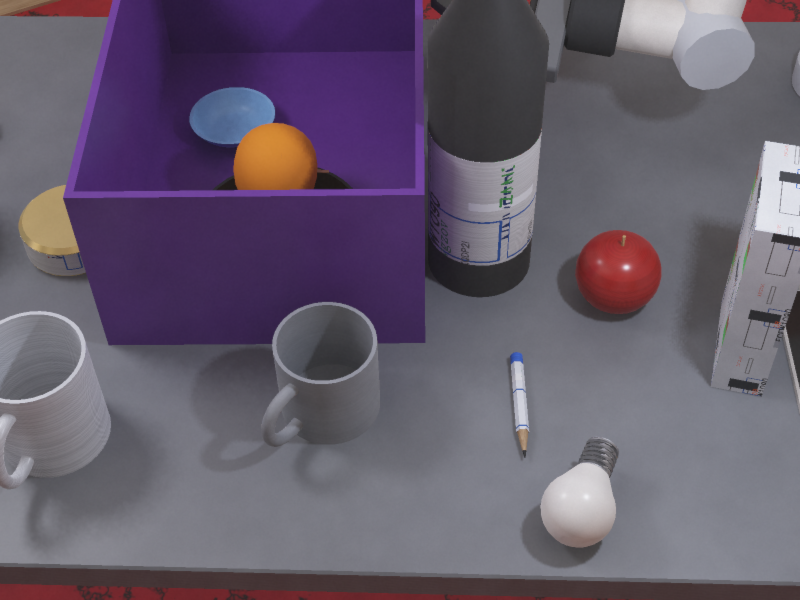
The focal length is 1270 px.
### What's the distance from my viewpoint to the box at pixel (761,275), in millimeters? Leave out the unit.
894

### Figure out whether the pencil at pixel (520,399) or the bowl at pixel (230,115) is nearer the camera.
pencil

### Estimate the camera's range to the spot at (766,118). Answer in millimeters. Leave out the unit.
1204

### distance from camera to the bulb at pixel (583,497), in millimeters? Leave out the unit.
876

### What's the distance to the spot at (295,562) from the camera position, in millimeters? Leave out the unit.
906

